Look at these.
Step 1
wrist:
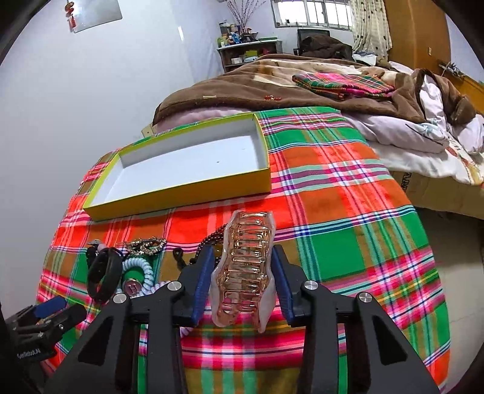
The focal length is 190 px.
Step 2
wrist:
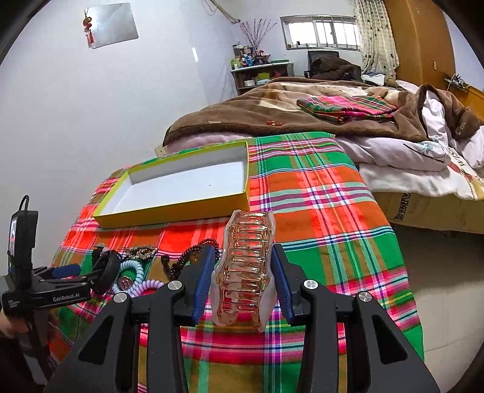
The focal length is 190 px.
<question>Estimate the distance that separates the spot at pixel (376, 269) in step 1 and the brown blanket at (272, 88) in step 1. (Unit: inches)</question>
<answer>24.5 inches</answer>
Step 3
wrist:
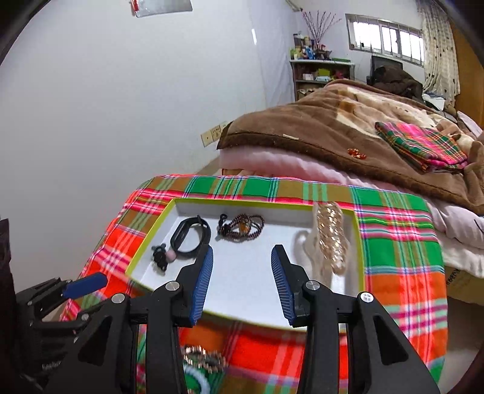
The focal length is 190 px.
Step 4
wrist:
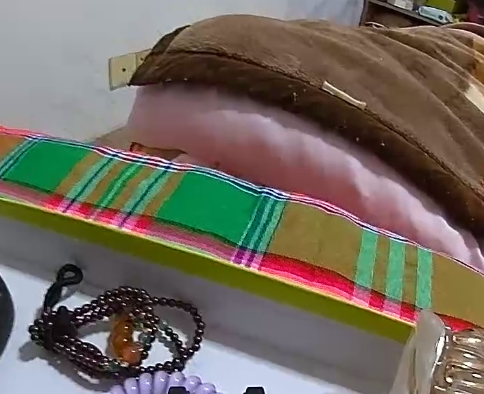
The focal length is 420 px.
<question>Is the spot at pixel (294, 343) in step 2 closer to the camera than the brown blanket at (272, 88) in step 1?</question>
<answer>yes</answer>
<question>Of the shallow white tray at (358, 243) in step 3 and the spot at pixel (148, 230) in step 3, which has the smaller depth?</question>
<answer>the shallow white tray at (358, 243) in step 3</answer>
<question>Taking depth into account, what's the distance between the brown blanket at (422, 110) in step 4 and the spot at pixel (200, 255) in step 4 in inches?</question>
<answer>12.7 inches</answer>
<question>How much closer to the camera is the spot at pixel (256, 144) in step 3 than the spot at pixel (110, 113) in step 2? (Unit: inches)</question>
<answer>14.3 inches</answer>
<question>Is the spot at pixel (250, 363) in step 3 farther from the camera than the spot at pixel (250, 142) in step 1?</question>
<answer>no</answer>
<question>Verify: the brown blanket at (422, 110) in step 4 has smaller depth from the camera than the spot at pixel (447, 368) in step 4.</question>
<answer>no</answer>
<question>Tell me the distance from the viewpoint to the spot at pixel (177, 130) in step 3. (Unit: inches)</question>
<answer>39.0 inches</answer>
